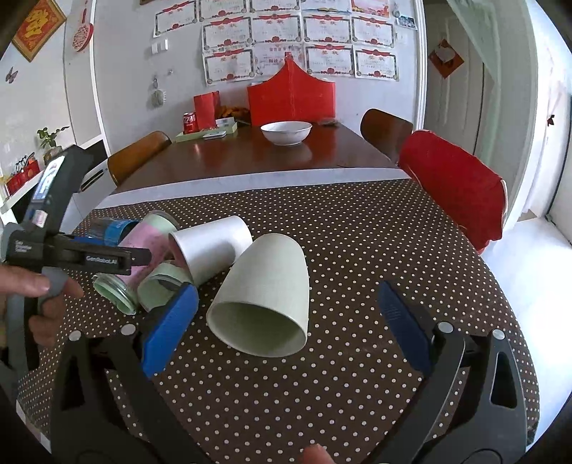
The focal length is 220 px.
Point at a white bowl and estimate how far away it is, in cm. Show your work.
Location: (286, 132)
Opposite edges: (263, 134), (309, 132)
Size in pixels = √((309 − 263)² + (134 − 132)²) = 46 px
True size ≈ 14.9 cm
Depth = focal length × true size ÷ size in pixels = 220 × 14.9 ÷ 46 = 71.3 cm
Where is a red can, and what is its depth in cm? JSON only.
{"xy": [189, 118], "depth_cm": 97.9}
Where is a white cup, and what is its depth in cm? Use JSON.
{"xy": [257, 313], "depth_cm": 20.2}
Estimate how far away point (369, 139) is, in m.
0.96
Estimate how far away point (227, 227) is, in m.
0.26
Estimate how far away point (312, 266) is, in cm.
27.2
